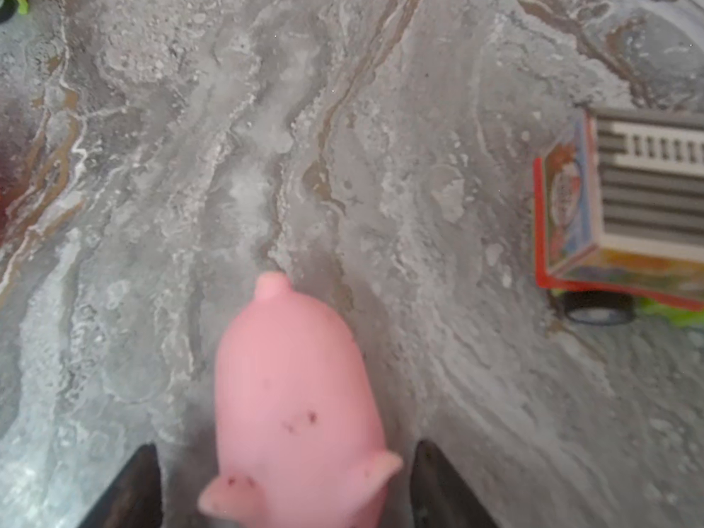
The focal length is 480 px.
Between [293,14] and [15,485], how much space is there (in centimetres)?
13.5

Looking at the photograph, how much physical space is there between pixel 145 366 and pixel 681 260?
0.11 metres

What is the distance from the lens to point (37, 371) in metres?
0.11

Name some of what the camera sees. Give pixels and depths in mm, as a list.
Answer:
- tabletop [187, 79]: 130 mm
- pink pig [289, 366]: 89 mm

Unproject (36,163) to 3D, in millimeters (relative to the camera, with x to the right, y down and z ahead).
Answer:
(-89, -26, 121)

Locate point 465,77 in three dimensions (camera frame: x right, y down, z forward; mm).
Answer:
(31, -49, 134)

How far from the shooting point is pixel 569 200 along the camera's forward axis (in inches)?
3.71

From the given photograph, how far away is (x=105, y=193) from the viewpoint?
0.12 meters

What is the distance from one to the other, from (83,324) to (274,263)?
4.9 centimetres

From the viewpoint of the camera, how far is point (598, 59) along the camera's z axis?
13.7 cm

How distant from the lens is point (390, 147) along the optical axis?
5.01 inches

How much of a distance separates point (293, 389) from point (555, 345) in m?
0.06

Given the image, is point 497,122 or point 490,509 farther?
point 497,122

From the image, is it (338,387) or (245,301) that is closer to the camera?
(338,387)

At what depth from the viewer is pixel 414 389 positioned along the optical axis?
11.3 cm

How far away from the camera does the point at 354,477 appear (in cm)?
8.4

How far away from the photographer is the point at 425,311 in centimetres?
11.7
